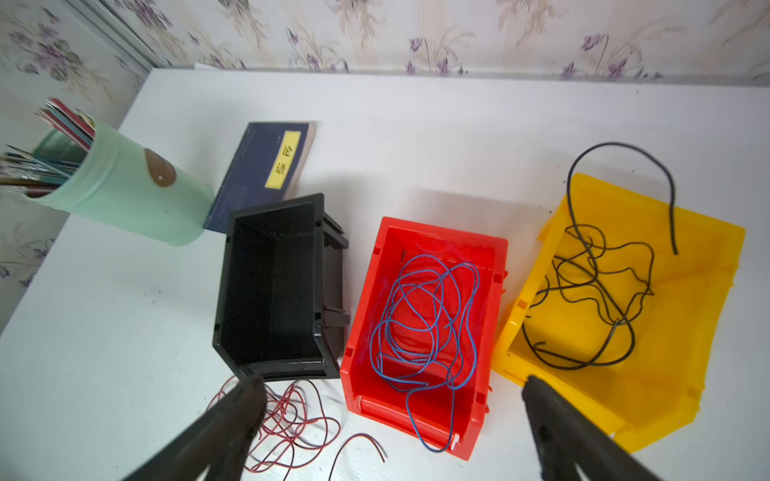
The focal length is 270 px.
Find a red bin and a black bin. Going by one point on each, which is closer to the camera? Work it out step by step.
Red bin: at (441, 233), depth ≈ 25.0 cm
Black bin: at (275, 209), depth ≈ 30.3 cm
Depths: 25.0 < 30.3
Answer: red bin
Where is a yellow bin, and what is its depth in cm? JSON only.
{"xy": [687, 333], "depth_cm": 19.8}
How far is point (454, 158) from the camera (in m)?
0.359
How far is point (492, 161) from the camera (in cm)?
34.6
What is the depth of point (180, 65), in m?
0.606
